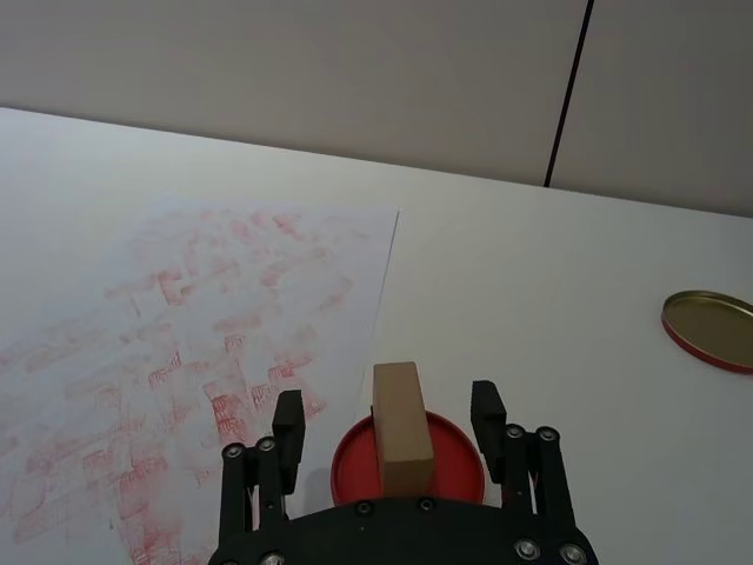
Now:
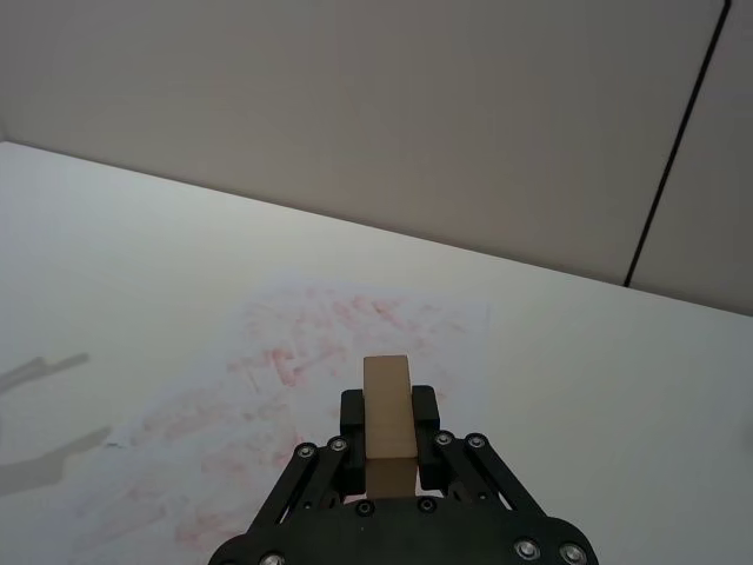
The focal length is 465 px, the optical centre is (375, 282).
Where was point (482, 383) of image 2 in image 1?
[386, 285]
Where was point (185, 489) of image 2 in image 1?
[44, 417]
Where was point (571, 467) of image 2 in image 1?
[471, 355]
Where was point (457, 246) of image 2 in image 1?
[368, 160]
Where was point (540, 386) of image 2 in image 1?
[445, 283]
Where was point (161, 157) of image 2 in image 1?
[38, 88]
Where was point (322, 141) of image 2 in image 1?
[213, 53]
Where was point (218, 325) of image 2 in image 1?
[98, 253]
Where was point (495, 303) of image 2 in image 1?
[405, 210]
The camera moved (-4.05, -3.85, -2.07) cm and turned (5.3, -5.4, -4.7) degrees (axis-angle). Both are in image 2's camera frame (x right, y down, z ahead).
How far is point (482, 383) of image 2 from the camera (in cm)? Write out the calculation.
Same point in image 1: (386, 285)
Lens distortion: small
With the camera's turn undone = (386, 285) rotated by (-5.3, 5.4, 4.7) degrees = (428, 331)
Disparity in x = 428 - 482 = -54 px
Pixels from centre = 428 - 375 = 53 px
Depth = (focal length * move right - pixels from centre * move ahead) / disparity = (465 * (-4.05) - 53 * (-2.07)) / (-54) = (-1883.25 - (-109.71)) / (-54) = -1773.54 / (-54) = 32.8 cm
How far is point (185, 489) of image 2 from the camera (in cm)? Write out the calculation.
Same point in image 1: (44, 417)
Lens distortion: small
With the camera's turn undone = (44, 417) rotated by (-5.3, 5.4, 4.7) degrees = (87, 430)
Disparity in x = 87 - 185 = -98 px
Pixels from centre = 87 - 375 = -288 px
Depth = (focal length * move right - pixels from centre * move ahead) / disparity = (465 * (-4.05) - (-288) * (-2.07)) / (-98) = (-1883.25 - 596.16) / (-98) = -2479.41 / (-98) = 25.3 cm
